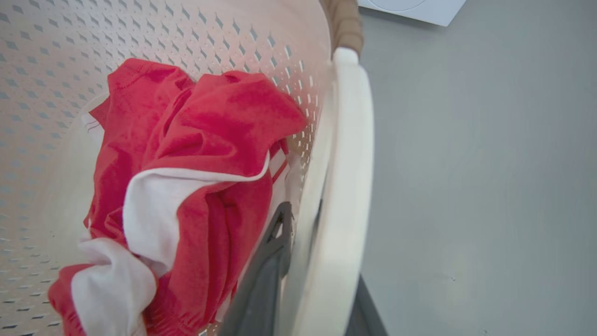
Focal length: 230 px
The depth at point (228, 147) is 11.4 centimetres.
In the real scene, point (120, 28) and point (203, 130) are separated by 12.5 centimetres, point to point.
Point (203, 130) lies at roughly 11.4 centimetres from the camera.
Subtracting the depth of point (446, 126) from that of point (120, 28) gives -5.7 centimetres.
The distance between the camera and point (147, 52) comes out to 17.2 centimetres.
